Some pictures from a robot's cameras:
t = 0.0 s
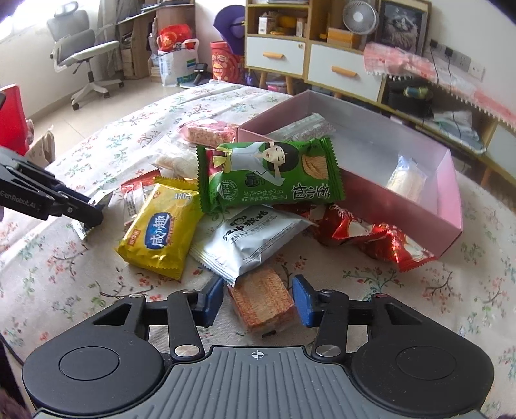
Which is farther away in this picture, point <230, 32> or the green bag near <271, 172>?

point <230, 32>

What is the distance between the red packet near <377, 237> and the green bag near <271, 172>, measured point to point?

about 0.097 metres

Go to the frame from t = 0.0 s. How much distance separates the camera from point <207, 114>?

about 0.367 metres

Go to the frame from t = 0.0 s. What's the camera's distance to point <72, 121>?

about 1.267 metres

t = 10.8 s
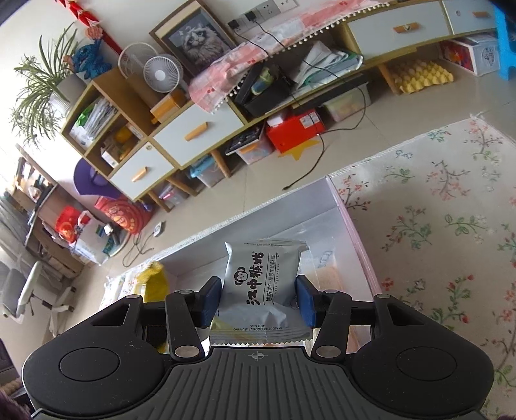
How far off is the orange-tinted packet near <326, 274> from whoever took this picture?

about 0.214 metres

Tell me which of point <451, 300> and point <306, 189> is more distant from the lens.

point <306, 189>

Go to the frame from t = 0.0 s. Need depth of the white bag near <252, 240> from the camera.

about 0.167 metres

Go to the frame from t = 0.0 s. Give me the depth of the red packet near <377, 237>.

about 0.174 metres

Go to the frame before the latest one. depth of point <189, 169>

about 0.241 metres

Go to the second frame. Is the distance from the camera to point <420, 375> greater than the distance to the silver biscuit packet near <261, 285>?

no

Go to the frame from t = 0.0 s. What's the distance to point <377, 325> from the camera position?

about 0.066 metres

